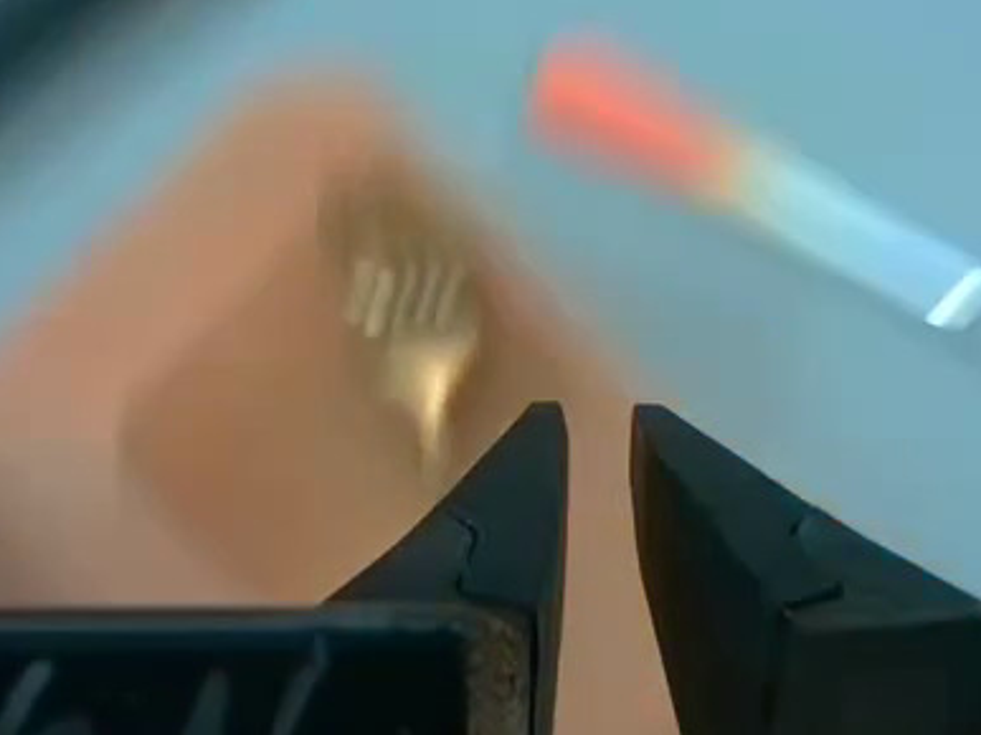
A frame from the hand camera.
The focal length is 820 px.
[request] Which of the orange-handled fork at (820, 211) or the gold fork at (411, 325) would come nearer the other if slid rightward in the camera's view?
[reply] the gold fork
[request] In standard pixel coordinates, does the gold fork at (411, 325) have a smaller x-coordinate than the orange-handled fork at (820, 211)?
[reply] yes
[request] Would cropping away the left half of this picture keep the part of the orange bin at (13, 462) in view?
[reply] no
